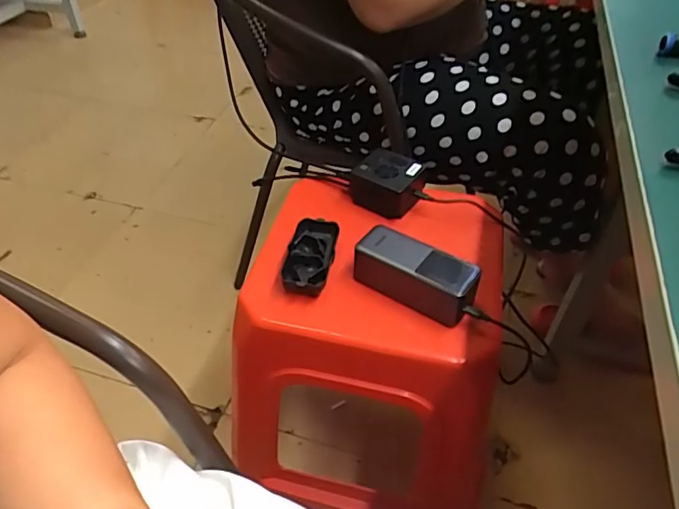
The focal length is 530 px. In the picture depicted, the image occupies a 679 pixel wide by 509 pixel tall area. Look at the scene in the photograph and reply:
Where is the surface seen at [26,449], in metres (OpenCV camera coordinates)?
(-0.152, 0.095, 0.251)

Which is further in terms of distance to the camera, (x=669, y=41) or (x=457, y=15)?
(x=457, y=15)

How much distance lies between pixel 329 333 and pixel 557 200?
1.482 feet

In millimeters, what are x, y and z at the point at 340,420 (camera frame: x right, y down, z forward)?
(2, 326, 1043)

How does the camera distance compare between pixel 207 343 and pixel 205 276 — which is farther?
pixel 205 276

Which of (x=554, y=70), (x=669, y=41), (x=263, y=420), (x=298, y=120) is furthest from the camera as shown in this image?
(x=554, y=70)

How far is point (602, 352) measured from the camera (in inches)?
39.48

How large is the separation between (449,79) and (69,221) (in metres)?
1.202

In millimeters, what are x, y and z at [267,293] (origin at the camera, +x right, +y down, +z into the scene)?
(-84, 45, 615)

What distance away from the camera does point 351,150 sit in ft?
3.340

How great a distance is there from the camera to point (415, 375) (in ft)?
1.902

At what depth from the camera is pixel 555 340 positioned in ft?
3.456

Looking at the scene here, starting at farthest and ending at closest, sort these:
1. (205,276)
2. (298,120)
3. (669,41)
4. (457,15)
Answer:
(205,276) > (298,120) > (457,15) > (669,41)

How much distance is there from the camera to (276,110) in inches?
42.52

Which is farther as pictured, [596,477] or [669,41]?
[596,477]

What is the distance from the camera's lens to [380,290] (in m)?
0.611

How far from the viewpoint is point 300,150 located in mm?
1122

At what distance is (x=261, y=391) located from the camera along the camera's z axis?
658 millimetres

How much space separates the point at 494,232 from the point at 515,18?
68.0 centimetres

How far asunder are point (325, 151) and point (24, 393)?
34.02 inches

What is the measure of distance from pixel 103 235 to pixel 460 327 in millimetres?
1218

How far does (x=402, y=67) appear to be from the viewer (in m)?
0.927

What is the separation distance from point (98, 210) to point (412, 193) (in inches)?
44.87
